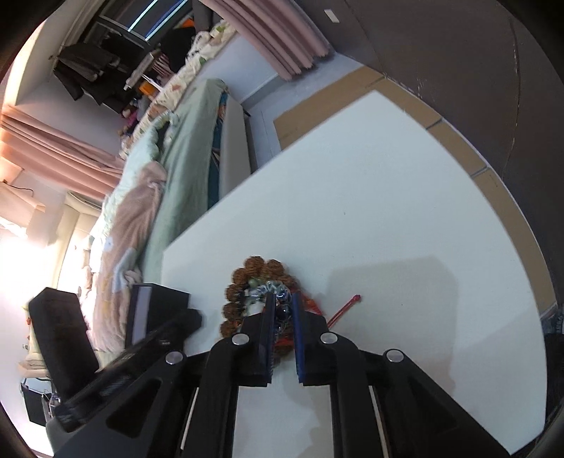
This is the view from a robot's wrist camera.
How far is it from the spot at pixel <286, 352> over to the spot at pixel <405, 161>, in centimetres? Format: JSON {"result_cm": 18.2}
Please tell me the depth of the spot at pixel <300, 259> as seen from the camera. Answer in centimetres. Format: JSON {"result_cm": 18.6}
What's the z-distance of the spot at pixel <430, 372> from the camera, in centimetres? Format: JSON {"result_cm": 9.0}
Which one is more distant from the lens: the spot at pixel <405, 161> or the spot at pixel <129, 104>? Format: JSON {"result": "spot at pixel <129, 104>"}
